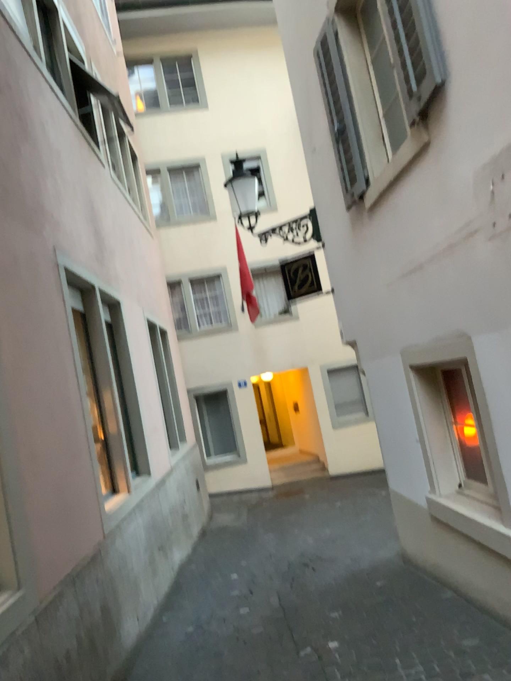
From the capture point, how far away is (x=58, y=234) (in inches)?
184

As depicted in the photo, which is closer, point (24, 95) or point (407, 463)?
point (24, 95)

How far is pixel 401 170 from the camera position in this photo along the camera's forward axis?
3.94 metres

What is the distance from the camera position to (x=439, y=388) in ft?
14.4

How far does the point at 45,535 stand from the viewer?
129 inches

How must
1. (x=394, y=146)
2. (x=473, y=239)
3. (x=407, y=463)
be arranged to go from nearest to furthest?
1. (x=473, y=239)
2. (x=394, y=146)
3. (x=407, y=463)

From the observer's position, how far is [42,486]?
3387 mm

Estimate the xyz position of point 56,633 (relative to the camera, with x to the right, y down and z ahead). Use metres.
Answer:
(-1.08, 1.63, 3.09)

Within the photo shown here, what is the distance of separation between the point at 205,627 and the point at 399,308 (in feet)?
9.69

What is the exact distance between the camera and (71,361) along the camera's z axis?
14.7ft

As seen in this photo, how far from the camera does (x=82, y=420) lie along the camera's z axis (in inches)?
178

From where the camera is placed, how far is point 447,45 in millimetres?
3010

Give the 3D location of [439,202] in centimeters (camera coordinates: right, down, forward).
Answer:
(112, -79, 344)

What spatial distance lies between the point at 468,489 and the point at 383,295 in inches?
66.0

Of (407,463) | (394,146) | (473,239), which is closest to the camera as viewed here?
(473,239)

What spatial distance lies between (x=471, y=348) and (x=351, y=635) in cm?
210

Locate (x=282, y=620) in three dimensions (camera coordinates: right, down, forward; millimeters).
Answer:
(214, 2203, 4375)

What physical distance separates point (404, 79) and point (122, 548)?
404 centimetres

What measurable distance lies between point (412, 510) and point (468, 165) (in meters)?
3.05

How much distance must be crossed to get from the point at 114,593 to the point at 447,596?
2456 millimetres

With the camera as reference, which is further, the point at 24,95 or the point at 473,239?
the point at 24,95

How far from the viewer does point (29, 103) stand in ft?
15.1
